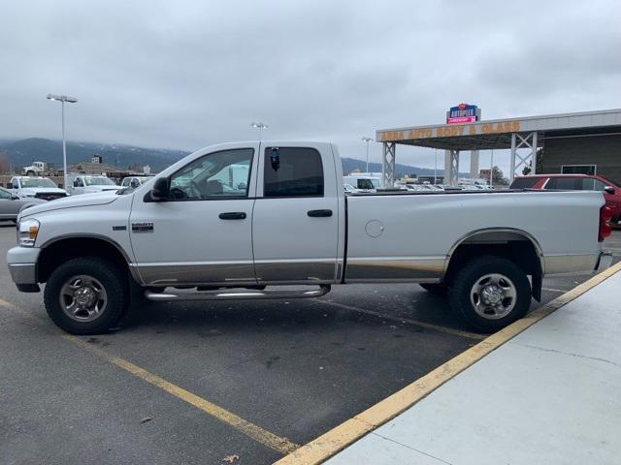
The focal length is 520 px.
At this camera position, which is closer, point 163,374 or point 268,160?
point 163,374

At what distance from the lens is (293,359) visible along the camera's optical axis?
4.82m

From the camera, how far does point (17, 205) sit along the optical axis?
18.4 meters

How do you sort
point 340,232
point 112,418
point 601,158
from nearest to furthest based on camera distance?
point 112,418 < point 340,232 < point 601,158

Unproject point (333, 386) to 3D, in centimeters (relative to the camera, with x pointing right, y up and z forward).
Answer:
(19, -126, 421)

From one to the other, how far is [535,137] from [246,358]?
2214 centimetres

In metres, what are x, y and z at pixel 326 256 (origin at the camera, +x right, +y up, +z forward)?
(0.17, -0.25, 5.35)

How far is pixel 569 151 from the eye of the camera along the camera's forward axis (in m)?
25.0

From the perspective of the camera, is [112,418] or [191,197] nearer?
[112,418]

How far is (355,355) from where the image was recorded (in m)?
4.95

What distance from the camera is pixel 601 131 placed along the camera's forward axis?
76.5 ft

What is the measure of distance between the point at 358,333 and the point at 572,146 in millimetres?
23340

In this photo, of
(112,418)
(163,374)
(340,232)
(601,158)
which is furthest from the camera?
(601,158)

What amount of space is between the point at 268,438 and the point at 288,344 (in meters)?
1.90

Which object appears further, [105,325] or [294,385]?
[105,325]

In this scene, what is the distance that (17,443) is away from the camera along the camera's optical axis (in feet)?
10.9

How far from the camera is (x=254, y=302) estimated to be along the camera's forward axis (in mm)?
7000

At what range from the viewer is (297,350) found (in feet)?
16.7

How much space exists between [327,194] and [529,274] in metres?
2.50

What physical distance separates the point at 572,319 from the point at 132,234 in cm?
485

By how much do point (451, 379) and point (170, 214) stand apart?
3.13 m

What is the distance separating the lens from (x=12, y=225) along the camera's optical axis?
769 inches

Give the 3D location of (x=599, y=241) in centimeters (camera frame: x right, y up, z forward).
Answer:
(308, -10, 549)
